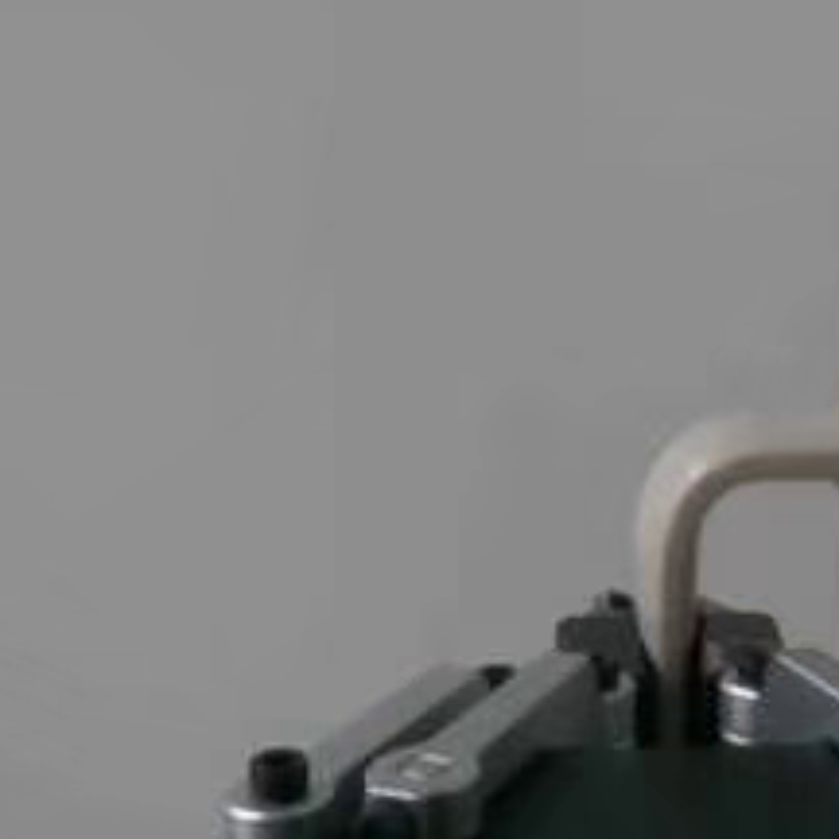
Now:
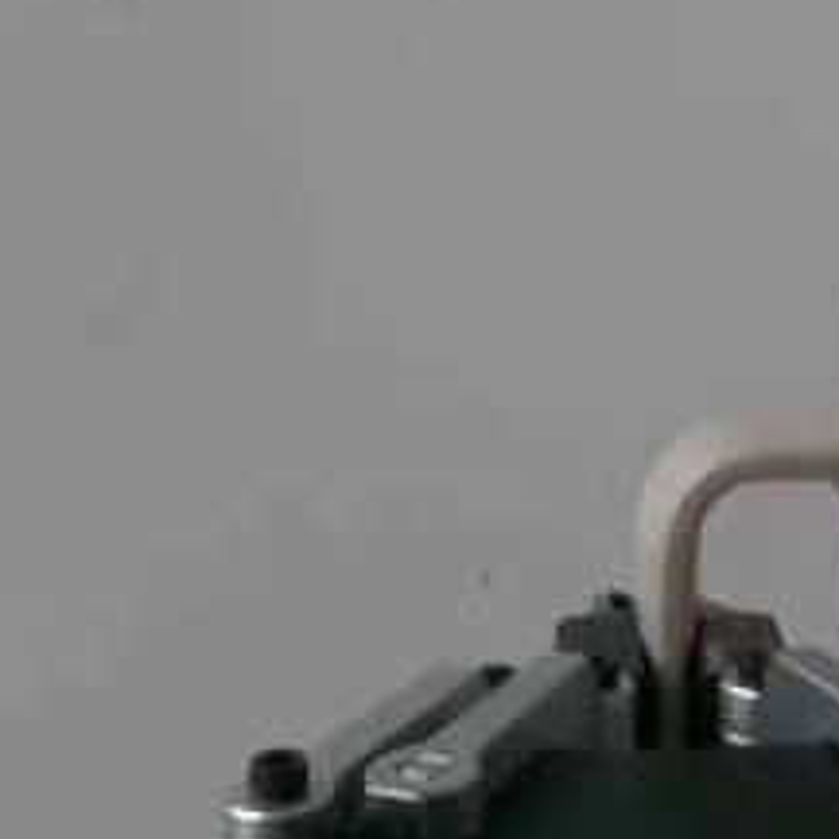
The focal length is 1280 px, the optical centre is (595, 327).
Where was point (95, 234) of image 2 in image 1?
[353, 120]
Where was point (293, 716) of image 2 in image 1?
[523, 570]
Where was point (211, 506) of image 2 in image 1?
[453, 372]
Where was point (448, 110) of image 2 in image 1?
[676, 5]
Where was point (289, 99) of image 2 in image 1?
out of view
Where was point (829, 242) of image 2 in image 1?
out of view
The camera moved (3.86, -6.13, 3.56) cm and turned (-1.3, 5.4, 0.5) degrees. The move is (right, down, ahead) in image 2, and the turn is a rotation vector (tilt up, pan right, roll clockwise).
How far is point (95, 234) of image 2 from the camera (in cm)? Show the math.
Same point in image 1: (353, 120)
Lens distortion: small
Without the rotation = (353, 120) rotated by (1.3, -5.4, -0.5) degrees = (222, 88)
Disparity in y = 88 − 234 = -146 px
Pixels from centre = 88 − 327 = -239 px
Depth = (focal length × move down − pixels from centre × move ahead) / disparity = (1280 × (-6.13) − (-239) × 3.56) / (-146) = (-7846.4 − (-850.84)) / (-146) = -6995.56 / (-146) = 47.9 cm
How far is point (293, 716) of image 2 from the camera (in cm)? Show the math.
Same point in image 1: (523, 570)
Lens distortion: small
Without the rotation = (523, 570) rotated by (1.3, -5.4, -0.5) degrees = (404, 543)
Disparity in y = 543 − 716 = -173 px
Pixels from centre = 543 − 327 = 216 px
Depth = (focal length × move down − pixels from centre × move ahead) / disparity = (1280 × (-6.13) − 216 × 3.56) / (-173) = (-7846.4 − 768.96) / (-173) = -8615.36 / (-173) = 49.8 cm
